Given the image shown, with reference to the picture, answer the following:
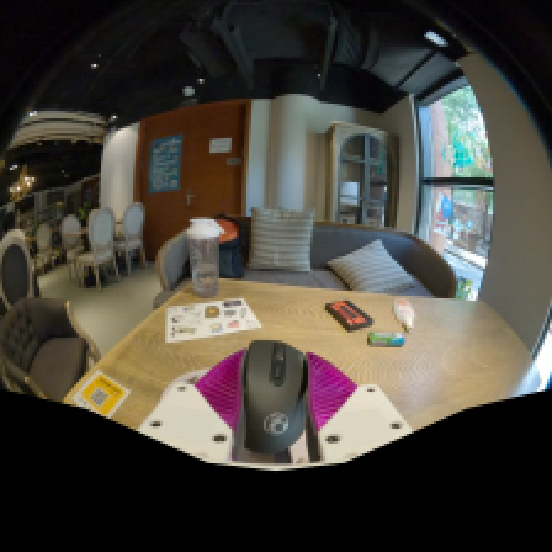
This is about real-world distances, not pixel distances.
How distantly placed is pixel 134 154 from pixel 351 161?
126.05 inches

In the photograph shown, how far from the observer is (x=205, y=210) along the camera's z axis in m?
2.93

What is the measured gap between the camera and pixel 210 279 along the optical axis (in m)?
0.59

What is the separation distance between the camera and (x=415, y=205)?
186.5 cm

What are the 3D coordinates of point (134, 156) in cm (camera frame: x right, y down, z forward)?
(-226.4, -189.0, 245.2)

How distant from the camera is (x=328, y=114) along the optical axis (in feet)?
7.31

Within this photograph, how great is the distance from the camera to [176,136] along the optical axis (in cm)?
245.4

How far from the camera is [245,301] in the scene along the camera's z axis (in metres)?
0.60

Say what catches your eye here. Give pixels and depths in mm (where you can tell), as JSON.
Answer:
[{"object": "printed leaflet", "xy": [213, 316], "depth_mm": 516}, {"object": "dark computer mouse", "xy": [274, 395]}, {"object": "small red-brown box", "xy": [351, 314], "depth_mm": 525}, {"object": "round wooden tabletop", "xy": [296, 326], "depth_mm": 497}, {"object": "grey sofa", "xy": [321, 250], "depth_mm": 1508}, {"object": "yellow card", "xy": [99, 393]}]

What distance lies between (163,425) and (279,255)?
55.07 inches

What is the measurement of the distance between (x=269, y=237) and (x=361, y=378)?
3.976ft

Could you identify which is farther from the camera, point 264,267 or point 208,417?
point 264,267

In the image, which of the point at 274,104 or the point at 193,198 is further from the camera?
the point at 193,198

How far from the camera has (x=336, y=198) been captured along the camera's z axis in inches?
90.24

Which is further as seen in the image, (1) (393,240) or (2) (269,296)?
(1) (393,240)

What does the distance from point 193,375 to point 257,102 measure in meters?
3.15

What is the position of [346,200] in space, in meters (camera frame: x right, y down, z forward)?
(0.805, -0.858, 2.299)

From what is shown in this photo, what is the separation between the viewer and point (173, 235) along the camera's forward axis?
3.07 meters
